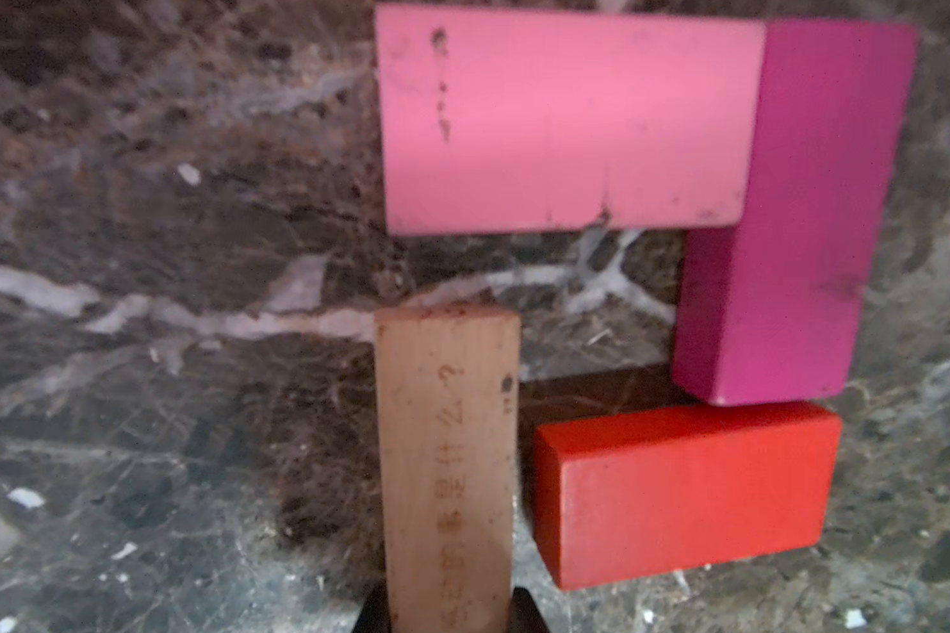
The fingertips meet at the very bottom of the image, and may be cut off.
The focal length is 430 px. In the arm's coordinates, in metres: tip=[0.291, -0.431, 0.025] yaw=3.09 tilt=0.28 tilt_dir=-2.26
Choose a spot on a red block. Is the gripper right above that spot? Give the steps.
Red block: at (682, 492)
Spot straight below the gripper: (449, 611)
Gap right in the image ≈ 0.047 m
Gap up in the image ≈ 0.028 m
Image right, in the arm's axes = (cos(yaw), sin(yaw)) = (cos(3.09), sin(3.09)) = (-0.999, 0.052)
Image up, in the arm's axes = (-sin(yaw), cos(yaw)) = (-0.052, -0.999)
Move = gap right × image right + gap up × image up = 0.047 × (-0.999, 0.052) + 0.028 × (-0.052, -0.999) = (-0.048, -0.026) m
Target = tip + move = (0.291, -0.431) + (-0.048, -0.026) = (0.243, -0.457) m
Distance to move = √((-0.048)² + (-0.026)²) = 0.055 m
Lined up (within 0.02 m)? 0.055 ≥ 0.02, so no
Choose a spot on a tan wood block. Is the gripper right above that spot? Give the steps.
Tan wood block: at (448, 460)
Spot straight below the gripper: (449, 611)
Gap right in the image ≈ -0.001 m
Gap up in the image ≈ 0.039 m
Image right, in the arm's axes = (cos(yaw), sin(yaw)) = (cos(3.09), sin(3.09)) = (-0.999, 0.052)
Image up, in the arm's axes = (-sin(yaw), cos(yaw)) = (-0.052, -0.999)
Move = gap right × image right + gap up × image up = -0.001 × (-0.999, 0.052) + 0.039 × (-0.052, -0.999) = (-0.001, -0.039) m
Target = tip + move = (0.291, -0.431) + (-0.001, -0.039) = (0.290, -0.470) m
Distance to move = √((-0.001)² + (-0.039)²) = 0.039 m
Lined up (within 0.02 m)? 0.039 ≥ 0.02, so no
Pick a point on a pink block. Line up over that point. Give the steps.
Pink block: at (564, 120)
Spot straight below the gripper: (449, 611)
Gap right in the image ≈ 0.016 m
Gap up in the image ≈ 0.091 m
Image right, in the arm's axes = (cos(yaw), sin(yaw)) = (cos(3.09), sin(3.09)) = (-0.999, 0.052)
Image up, in the arm's axes = (-sin(yaw), cos(yaw)) = (-0.052, -0.999)
Move = gap right × image right + gap up × image up = 0.016 × (-0.999, 0.052) + 0.091 × (-0.052, -0.999) = (-0.021, -0.090) m
Target = tip + move = (0.291, -0.431) + (-0.021, -0.090) = (0.270, -0.521) m
Distance to move = √((-0.021)² + (-0.090)²) = 0.092 m
Lined up already (within 0.02 m)? 0.092 ≥ 0.02, so no
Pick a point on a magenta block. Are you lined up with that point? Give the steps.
Magenta block: at (791, 213)
Spot straight below the gripper: (449, 611)
Gap right in the image ≈ 0.059 m
Gap up in the image ≈ 0.078 m
Image right, in the arm's axes = (cos(yaw), sin(yaw)) = (cos(3.09), sin(3.09)) = (-0.999, 0.052)
Image up, in the arm's axes = (-sin(yaw), cos(yaw)) = (-0.052, -0.999)
Move = gap right × image right + gap up × image up = 0.059 × (-0.999, 0.052) + 0.078 × (-0.052, -0.999) = (-0.063, -0.075) m
Target = tip + move = (0.291, -0.431) + (-0.063, -0.075) = (0.228, -0.506) m
Distance to move = √((-0.063)² + (-0.075)²) = 0.098 m
Lined up (within 0.02 m)? 0.098 ≥ 0.02, so no
